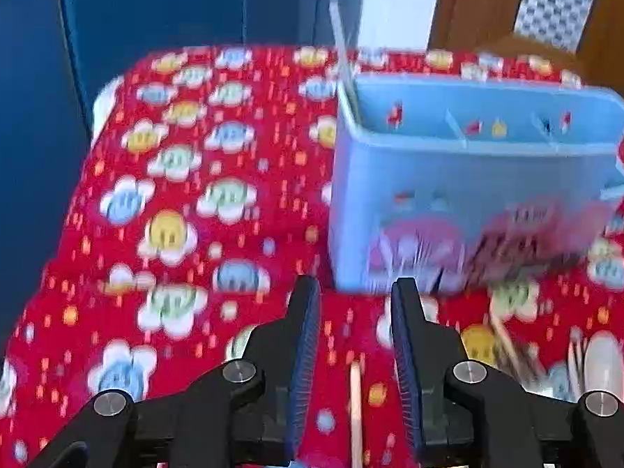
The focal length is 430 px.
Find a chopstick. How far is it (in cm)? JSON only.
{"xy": [355, 369], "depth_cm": 20.5}
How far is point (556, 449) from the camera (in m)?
0.06
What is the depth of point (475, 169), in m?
0.19
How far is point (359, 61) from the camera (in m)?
0.47
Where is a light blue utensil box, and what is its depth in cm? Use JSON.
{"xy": [463, 183], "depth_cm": 19.8}
